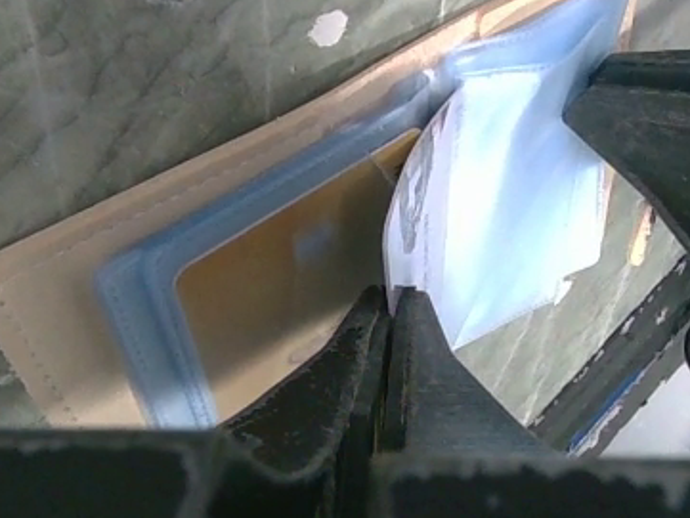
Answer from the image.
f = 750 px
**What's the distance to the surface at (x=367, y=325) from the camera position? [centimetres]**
Roughly 12.5 cm.

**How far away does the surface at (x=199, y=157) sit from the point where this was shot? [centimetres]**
It's 12.3 cm away.

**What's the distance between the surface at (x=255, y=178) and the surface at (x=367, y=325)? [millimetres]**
Somewhere around 32 mm.

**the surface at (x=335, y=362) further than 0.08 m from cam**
yes

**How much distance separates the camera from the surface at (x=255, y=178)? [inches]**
That's 5.2 in.

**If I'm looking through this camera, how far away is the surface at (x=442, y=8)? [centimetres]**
About 14.0 cm.

